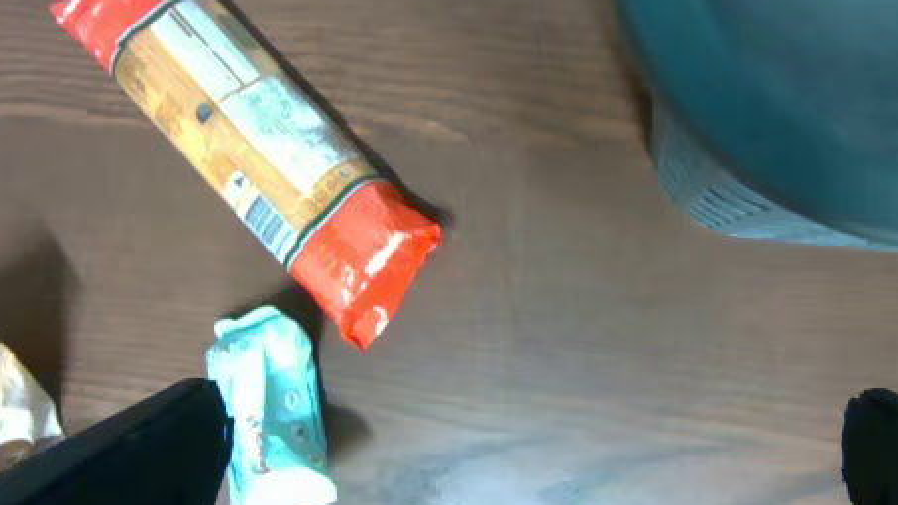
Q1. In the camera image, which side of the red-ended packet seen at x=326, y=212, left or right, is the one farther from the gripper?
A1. Left

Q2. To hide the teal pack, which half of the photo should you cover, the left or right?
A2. Left

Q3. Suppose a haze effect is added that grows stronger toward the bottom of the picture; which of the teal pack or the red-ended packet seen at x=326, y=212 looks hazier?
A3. The teal pack

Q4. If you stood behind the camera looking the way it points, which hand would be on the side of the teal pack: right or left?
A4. Left

